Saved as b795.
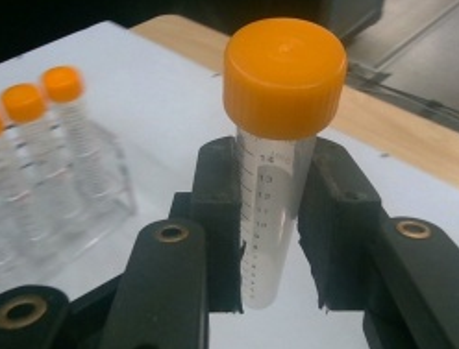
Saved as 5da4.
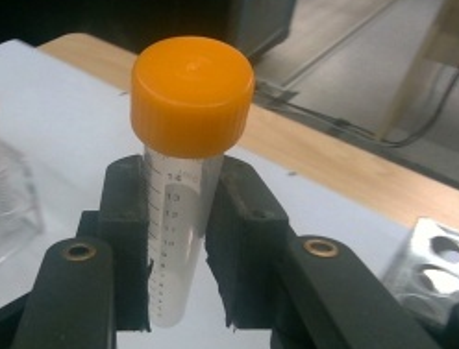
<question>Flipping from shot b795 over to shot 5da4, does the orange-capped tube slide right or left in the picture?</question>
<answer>left</answer>
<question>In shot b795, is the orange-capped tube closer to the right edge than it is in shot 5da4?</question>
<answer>yes</answer>
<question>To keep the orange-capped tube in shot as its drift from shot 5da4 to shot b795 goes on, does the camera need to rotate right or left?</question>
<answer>right</answer>
